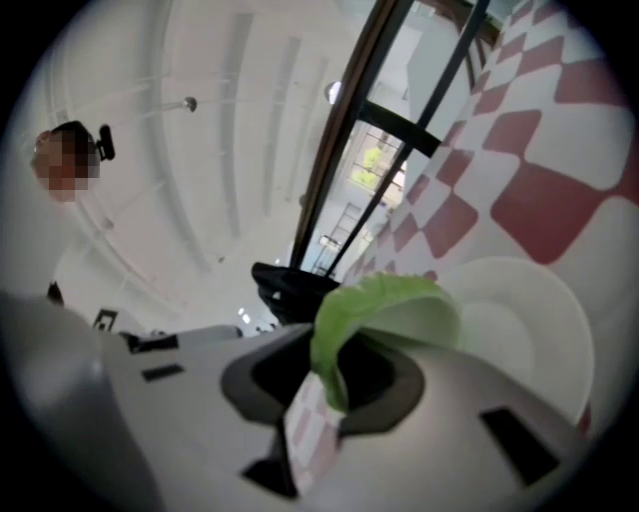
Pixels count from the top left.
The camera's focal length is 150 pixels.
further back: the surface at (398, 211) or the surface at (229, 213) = The surface at (229, 213).
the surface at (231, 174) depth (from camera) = 3.1 m.
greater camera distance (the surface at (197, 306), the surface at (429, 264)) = The surface at (197, 306).
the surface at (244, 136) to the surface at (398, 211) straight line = 4.1 m.
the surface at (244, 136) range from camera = 2.8 m.
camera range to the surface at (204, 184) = 2.6 m.
